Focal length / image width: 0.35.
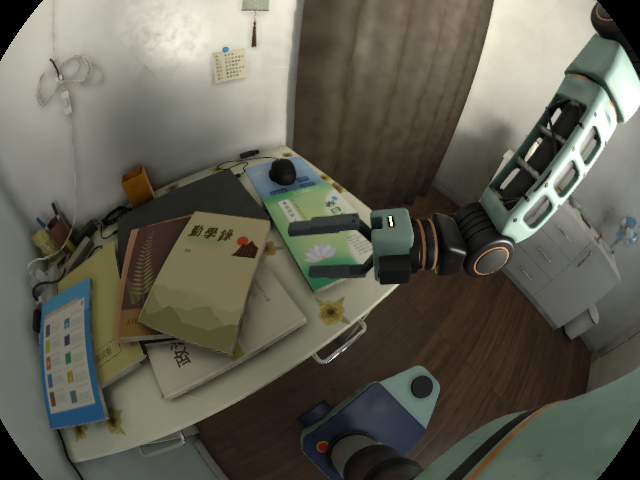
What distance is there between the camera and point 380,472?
25.0 centimetres

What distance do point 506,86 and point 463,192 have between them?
3.722 ft

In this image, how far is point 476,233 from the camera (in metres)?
0.208

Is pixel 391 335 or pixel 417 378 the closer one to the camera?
pixel 417 378

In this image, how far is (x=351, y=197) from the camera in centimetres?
56.5

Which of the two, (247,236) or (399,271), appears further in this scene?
(247,236)

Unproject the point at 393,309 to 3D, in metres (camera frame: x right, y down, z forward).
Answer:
(0.418, 0.396, 1.169)

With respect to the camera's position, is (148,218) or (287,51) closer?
(148,218)

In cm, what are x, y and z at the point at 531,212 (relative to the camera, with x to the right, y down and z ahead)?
(23.6, -3.1, 16.5)

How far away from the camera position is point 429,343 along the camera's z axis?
40.86 inches

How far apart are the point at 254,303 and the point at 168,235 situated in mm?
215

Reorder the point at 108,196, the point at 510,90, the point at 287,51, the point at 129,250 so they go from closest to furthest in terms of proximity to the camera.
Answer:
the point at 129,250 → the point at 108,196 → the point at 287,51 → the point at 510,90

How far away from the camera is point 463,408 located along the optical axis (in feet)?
2.527

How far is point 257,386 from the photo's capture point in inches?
10.39

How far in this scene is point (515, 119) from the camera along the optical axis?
1100mm

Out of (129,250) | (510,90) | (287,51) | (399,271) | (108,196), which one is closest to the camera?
(399,271)

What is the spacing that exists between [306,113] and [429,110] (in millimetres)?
827

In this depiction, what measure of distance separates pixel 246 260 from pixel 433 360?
1161 mm

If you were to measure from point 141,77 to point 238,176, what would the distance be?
394 mm

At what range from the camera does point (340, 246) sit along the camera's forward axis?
0.434m

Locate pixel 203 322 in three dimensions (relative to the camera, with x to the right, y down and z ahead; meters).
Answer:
(-0.153, 0.108, 0.249)

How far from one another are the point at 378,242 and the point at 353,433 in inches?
29.71

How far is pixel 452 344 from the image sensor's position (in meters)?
1.031
